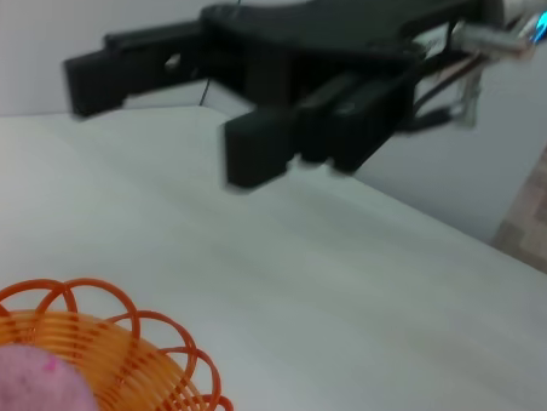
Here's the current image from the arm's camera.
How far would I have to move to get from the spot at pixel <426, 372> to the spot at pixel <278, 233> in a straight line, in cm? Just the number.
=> 18.0
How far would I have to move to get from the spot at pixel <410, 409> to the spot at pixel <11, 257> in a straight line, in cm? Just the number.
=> 24.6
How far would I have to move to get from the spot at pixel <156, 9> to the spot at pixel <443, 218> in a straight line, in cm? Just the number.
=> 39.5
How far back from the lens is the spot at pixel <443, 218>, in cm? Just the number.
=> 86.2
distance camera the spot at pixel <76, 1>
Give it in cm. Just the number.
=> 62.6
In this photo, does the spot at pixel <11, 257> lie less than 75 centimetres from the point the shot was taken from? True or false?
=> true
